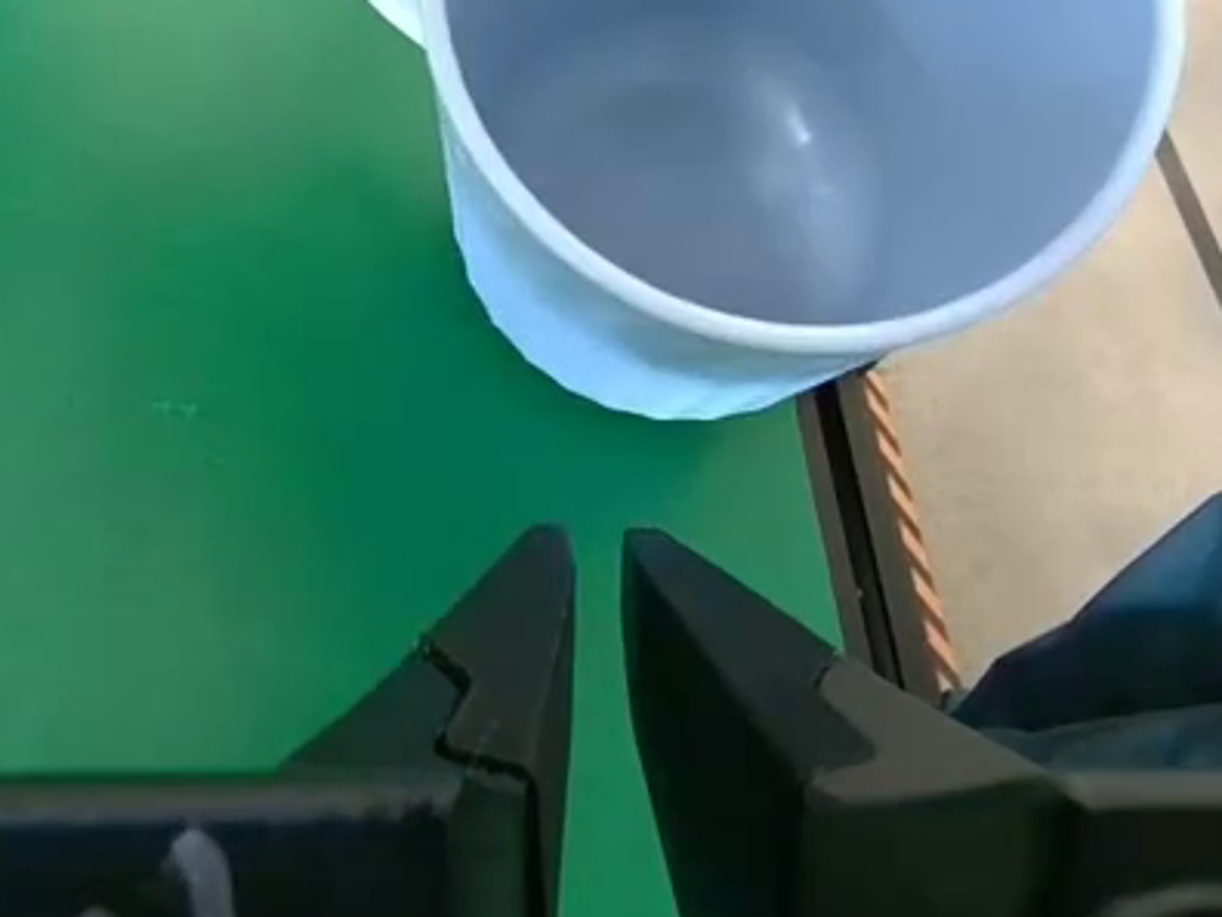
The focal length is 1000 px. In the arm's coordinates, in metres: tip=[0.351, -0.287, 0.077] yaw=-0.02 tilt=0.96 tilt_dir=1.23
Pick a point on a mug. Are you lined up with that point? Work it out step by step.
Mug: pixel (779, 109)
Where the gripper would land if lowered vertically: (412, 699)
Gap right in the picture ≈ 0.037 m
Gap up in the picture ≈ 0.085 m
Picture right, in the arm's axes = (cos(yaw), sin(yaw)) = (cos(-0.02), sin(-0.02)) = (1.000, -0.020)
Picture up, in the arm's axes = (-sin(yaw), cos(yaw)) = (0.020, 1.000)
Move = gap right * picture right + gap up * picture up = 0.037 * (1.000, -0.020) + 0.085 * (0.020, 1.000) = (0.039, 0.084) m
Goal = tip + move = (0.351, -0.287) + (0.039, 0.084) = (0.390, -0.203) m
Length of the move = sqrt(0.039^2 + 0.084^2) = 0.093 m
Lined up (within 0.02 m)? 0.093 >= 0.02, so no
